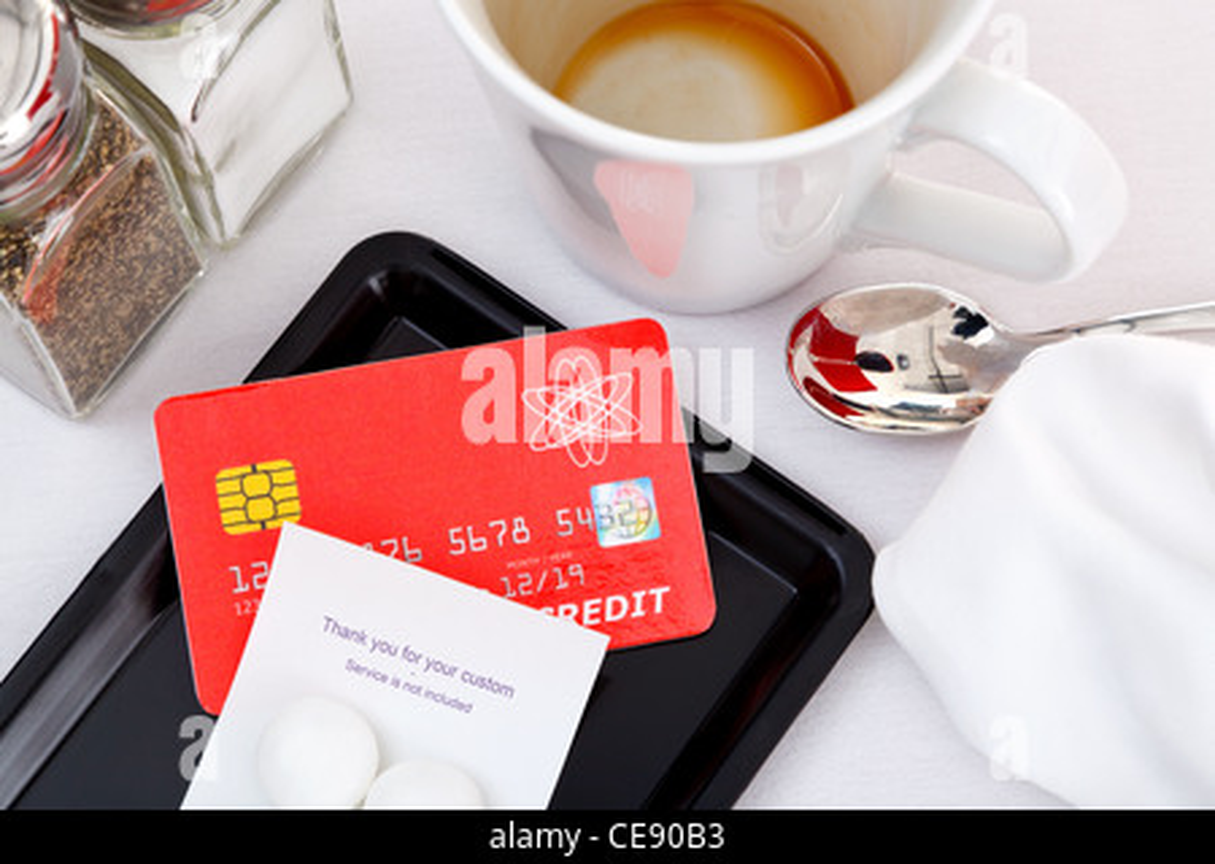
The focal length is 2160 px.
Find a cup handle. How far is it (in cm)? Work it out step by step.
Position in the image: (1024, 152)
Edge pixels: (892, 174), (1127, 193)
Apparent span = √((1127 − 892)² + (193 − 174)²) = 236 px
Real span ≈ 3.5 cm
Depth = focal length × real span / apparent span = 2160 × 3.5 / 236 = 32.0 cm
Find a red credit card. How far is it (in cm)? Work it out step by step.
Position in the image: (449, 484)
Edge pixels: (168, 495), (692, 479)
Apparent span = √((692 − 168)² + (495 − 479)²) = 524 px
Real span ≈ 8.7 cm
Depth = focal length × real span / apparent span = 2160 × 8.7 / 524 = 35.9 cm
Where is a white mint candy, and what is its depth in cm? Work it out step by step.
Position in the image: (425, 789)
Edge pixels: (371, 789), (479, 789)
Apparent span = 479 − 371 = 108 px
Real span ≈ 1.7 cm
Depth = focal length × real span / apparent span = 2160 × 1.7 / 108 = 34.0 cm
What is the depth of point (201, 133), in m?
0.351
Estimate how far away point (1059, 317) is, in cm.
37.4
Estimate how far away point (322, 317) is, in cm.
36.8
